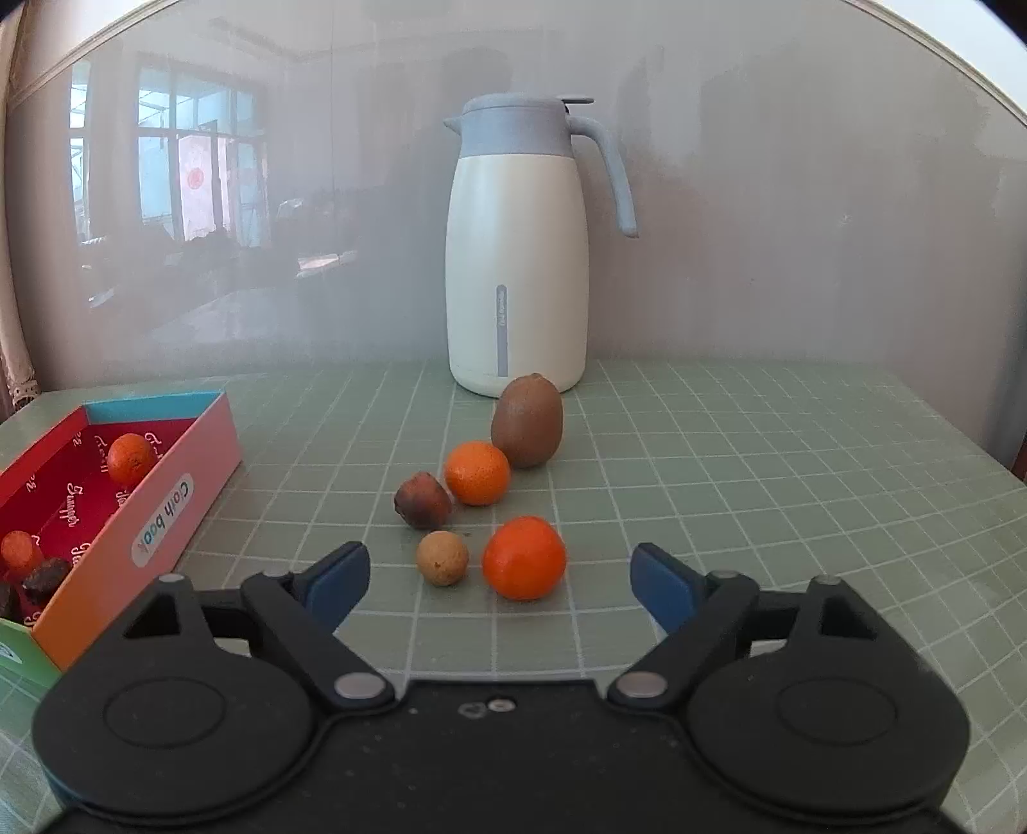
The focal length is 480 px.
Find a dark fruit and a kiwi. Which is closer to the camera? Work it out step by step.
Dark fruit: pixel (421, 501), depth ~ 25.1 cm
Kiwi: pixel (527, 421), depth ~ 29.4 cm
Comparison: 25.1 < 29.4
Closer: dark fruit
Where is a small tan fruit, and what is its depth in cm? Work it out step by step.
Location: (442, 559)
Edge pixels: (442, 530), (442, 587)
Span in the image = 587 - 530 = 57 px
Physical span ~ 2.8 cm
Distance from the camera = focal length * physical span / span in the image = 480 * 2.8 / 57 = 23.6 cm
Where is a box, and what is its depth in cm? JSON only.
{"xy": [161, 514], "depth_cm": 21.5}
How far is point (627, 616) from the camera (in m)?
0.205
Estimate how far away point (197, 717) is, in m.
0.042
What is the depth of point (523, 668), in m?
0.182
